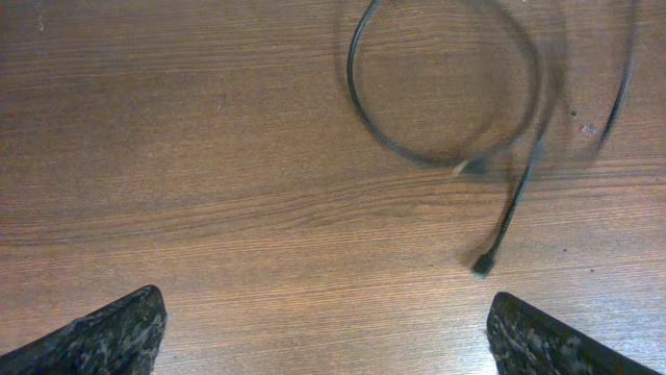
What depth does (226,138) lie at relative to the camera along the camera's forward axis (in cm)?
34.2

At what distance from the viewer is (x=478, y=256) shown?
327 millimetres

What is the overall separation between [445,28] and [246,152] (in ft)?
0.822

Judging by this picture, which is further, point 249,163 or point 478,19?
point 478,19

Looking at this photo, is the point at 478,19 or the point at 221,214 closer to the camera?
the point at 221,214

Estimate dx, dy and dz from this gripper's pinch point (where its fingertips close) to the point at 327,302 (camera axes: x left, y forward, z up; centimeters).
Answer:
(0.5, 22.4, -7.4)

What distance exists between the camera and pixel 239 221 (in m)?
0.330

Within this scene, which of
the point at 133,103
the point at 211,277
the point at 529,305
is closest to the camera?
the point at 529,305

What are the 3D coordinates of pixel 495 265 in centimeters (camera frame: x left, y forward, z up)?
(-15.7, 32.6, -7.5)

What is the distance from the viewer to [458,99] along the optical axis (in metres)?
0.350

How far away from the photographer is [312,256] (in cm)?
32.6

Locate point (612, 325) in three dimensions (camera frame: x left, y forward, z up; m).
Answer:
(-0.266, 0.319, -0.131)

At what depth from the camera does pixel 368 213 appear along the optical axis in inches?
13.08

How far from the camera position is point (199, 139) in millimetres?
341

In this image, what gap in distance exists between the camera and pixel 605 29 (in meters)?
0.364

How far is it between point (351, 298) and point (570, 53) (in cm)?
34.7

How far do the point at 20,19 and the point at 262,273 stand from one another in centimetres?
37.5

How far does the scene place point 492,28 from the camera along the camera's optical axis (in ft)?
1.191

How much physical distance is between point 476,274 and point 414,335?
0.083 meters

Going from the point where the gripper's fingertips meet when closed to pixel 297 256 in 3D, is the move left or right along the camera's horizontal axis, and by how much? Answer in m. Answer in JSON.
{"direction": "left", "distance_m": 0.034}

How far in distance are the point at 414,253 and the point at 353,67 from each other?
20.0 cm

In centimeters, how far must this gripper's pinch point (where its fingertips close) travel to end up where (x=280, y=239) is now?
23.8

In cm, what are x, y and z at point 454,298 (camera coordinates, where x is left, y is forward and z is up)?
(-11.5, 32.1, -10.5)

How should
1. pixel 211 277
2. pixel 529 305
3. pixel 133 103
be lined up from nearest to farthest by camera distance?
pixel 529 305
pixel 211 277
pixel 133 103

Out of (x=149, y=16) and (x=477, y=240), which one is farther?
(x=149, y=16)

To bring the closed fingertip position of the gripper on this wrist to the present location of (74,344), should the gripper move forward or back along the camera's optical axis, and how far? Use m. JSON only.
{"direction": "back", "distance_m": 0.033}

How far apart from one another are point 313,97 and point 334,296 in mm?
199
